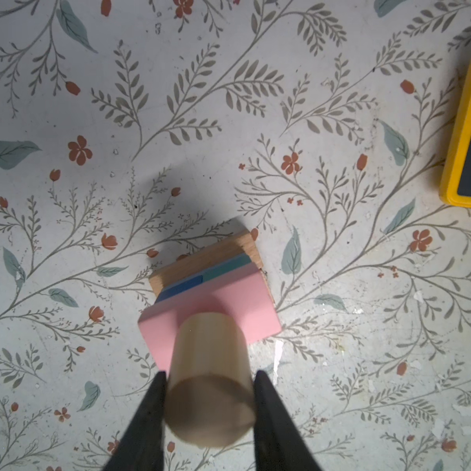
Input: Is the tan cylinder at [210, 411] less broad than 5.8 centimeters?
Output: Yes.
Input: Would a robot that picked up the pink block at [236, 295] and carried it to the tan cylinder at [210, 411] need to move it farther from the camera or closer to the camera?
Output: Closer.
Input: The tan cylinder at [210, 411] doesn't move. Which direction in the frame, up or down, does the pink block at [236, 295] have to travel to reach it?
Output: Down.
